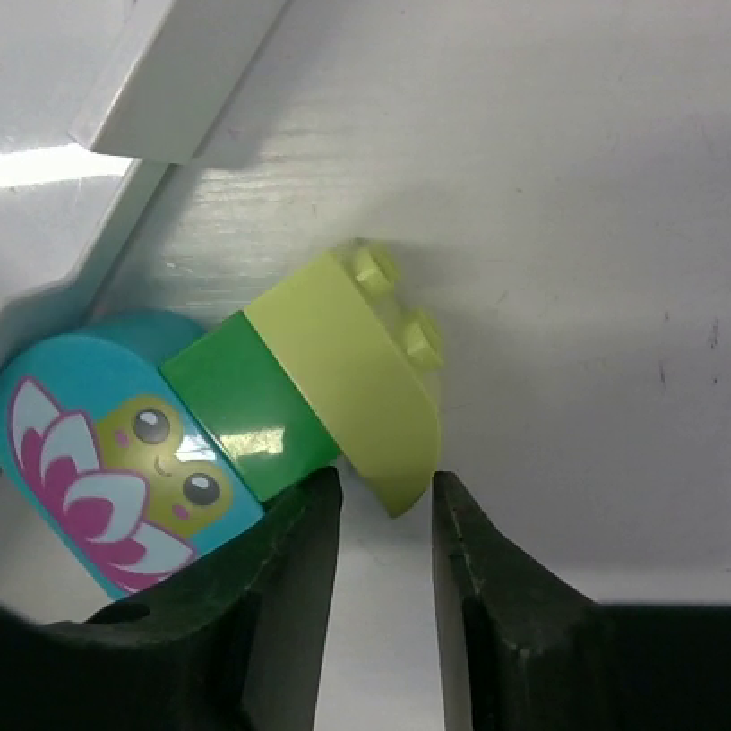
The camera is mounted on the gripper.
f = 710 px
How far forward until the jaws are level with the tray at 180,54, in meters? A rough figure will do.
0.03 meters from the fingertips.

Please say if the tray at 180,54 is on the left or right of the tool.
Left!

